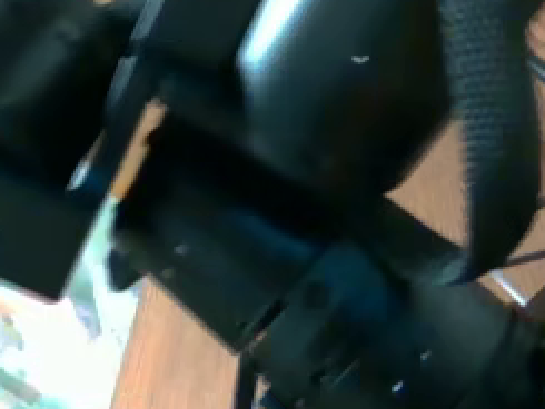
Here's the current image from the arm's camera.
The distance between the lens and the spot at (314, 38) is 13.3 centimetres.
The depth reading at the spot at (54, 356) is 111.9 centimetres.
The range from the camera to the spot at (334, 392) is 16.3 centimetres.
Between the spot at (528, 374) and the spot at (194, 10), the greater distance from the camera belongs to the spot at (528, 374).
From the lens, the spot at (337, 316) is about 16.2 centimetres away.
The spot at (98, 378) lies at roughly 114.3 centimetres from the camera.
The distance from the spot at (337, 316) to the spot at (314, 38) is 6.2 centimetres.
